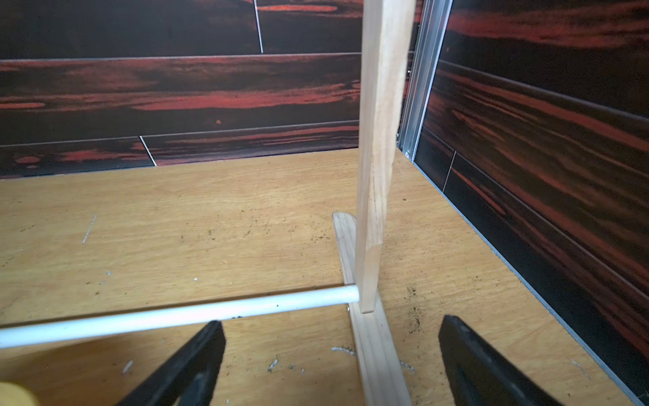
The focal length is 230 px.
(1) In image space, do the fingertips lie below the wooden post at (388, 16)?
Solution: yes
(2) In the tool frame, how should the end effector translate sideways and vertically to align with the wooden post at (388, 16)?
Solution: 21 mm right; 107 mm up
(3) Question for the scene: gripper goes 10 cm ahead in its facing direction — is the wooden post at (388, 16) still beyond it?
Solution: no
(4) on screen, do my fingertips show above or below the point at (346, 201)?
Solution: below
